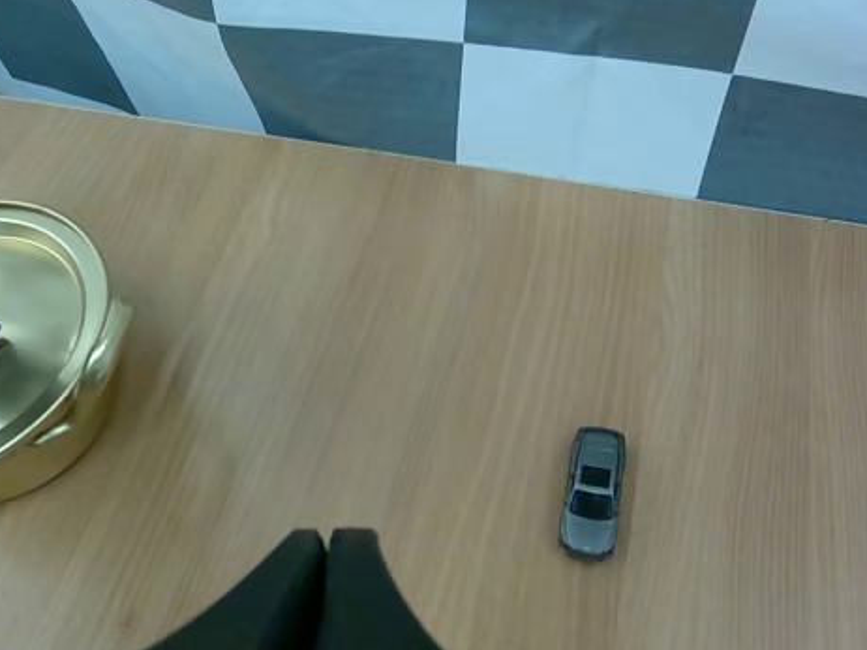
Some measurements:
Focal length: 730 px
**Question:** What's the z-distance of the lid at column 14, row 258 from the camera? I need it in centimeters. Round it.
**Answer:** roughly 38 centimeters

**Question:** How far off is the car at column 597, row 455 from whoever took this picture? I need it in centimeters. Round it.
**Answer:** roughly 36 centimeters

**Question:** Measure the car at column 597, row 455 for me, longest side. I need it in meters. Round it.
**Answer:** roughly 0.07 meters

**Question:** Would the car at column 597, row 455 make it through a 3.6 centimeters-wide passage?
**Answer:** yep

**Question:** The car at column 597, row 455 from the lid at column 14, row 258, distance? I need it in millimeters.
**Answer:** roughly 317 millimeters

